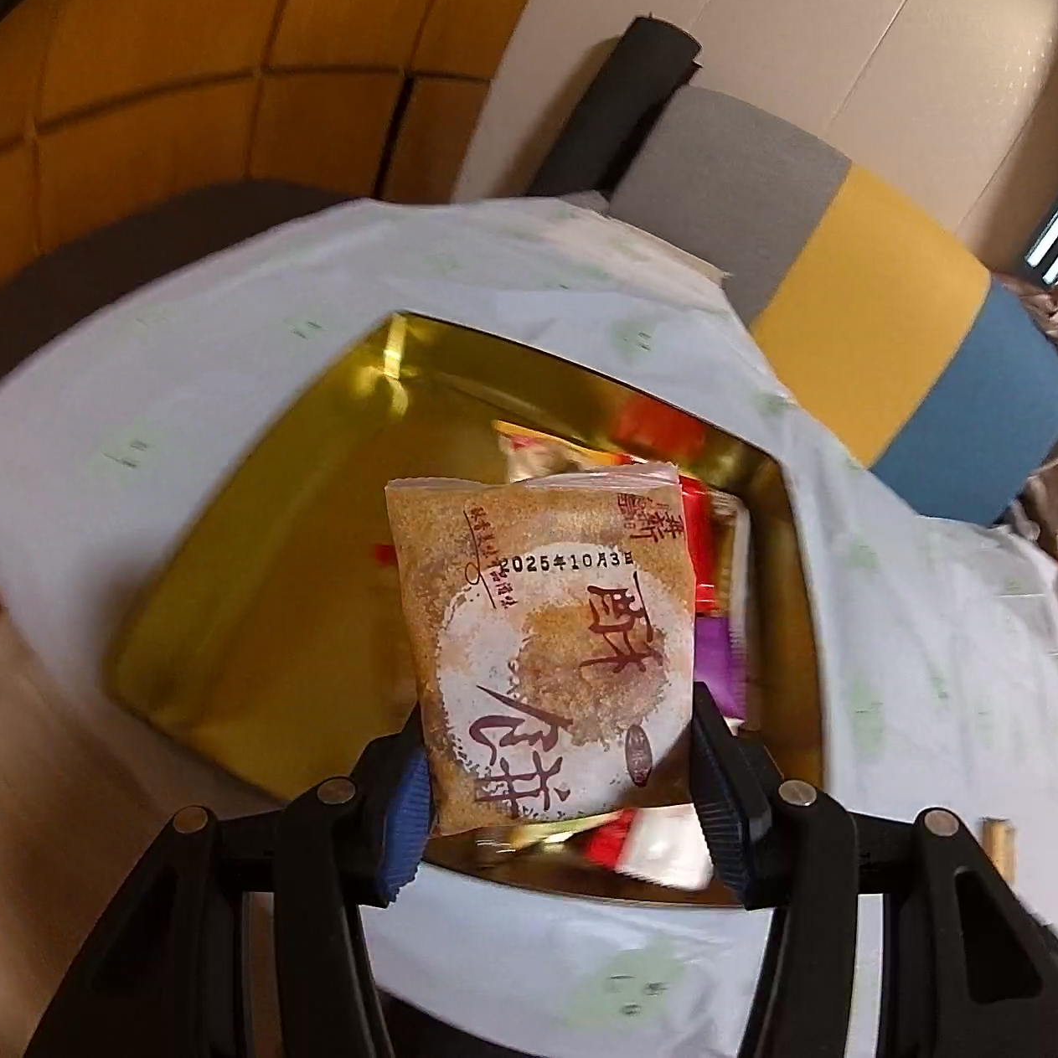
In reality, the speckled brown pastry packet @ (x=545, y=595) is 5.7 centimetres wide.
